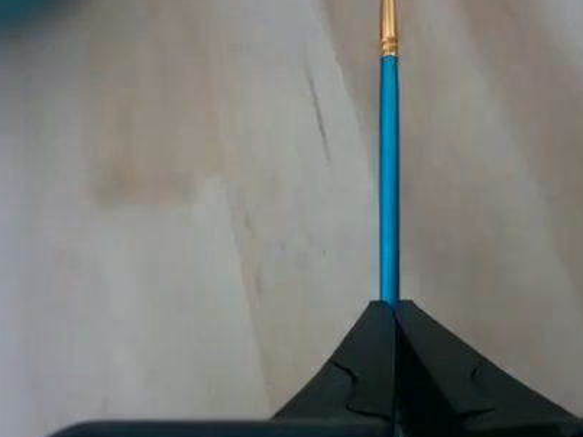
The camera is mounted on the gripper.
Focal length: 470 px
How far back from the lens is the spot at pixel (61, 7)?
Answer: 18.4 cm.
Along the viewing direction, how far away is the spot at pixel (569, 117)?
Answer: Roughly 13.3 cm from the viewpoint.
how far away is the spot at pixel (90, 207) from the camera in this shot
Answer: It's roughly 15.3 cm from the lens.
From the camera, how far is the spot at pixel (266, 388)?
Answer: It's 12.5 cm away.
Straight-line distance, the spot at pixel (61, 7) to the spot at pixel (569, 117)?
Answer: 18.0 cm or so.
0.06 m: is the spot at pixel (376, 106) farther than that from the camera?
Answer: Yes
